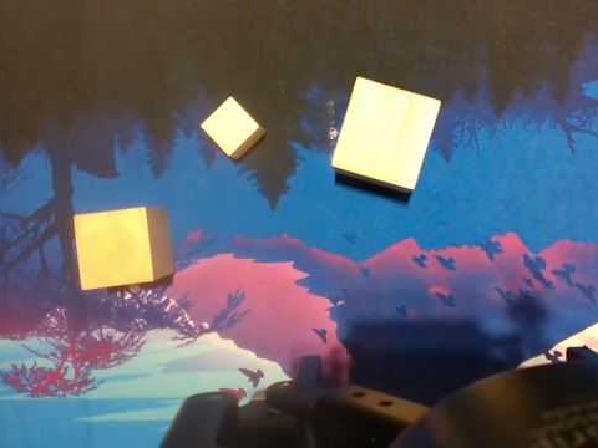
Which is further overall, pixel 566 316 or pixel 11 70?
pixel 11 70

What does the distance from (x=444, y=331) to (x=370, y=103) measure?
18.0cm

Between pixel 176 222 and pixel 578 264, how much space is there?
1.000 feet

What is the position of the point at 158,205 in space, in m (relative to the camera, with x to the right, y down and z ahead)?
(-0.105, -0.014, 0.435)

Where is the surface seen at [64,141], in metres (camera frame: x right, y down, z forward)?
(-0.175, -0.062, 0.441)

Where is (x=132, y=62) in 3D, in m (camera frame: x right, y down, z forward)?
(-0.124, -0.121, 0.436)

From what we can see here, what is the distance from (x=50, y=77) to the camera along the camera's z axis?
441 millimetres

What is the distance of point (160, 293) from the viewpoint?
437 millimetres

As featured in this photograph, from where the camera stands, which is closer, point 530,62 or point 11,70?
point 530,62

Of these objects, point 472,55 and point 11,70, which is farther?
point 11,70

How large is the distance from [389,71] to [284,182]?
0.115 meters

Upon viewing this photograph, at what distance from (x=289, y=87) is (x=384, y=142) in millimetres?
102

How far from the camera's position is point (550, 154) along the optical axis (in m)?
0.410

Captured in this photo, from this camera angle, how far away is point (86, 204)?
17.33 inches

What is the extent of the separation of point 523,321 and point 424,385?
0.089 metres

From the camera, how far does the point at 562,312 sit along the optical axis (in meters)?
0.411

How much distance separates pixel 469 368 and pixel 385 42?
0.253 m

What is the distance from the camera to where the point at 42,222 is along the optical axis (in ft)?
1.455

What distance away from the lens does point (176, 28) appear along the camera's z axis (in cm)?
43.3

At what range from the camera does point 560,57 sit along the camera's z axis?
408 millimetres

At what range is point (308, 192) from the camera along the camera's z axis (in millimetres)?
426
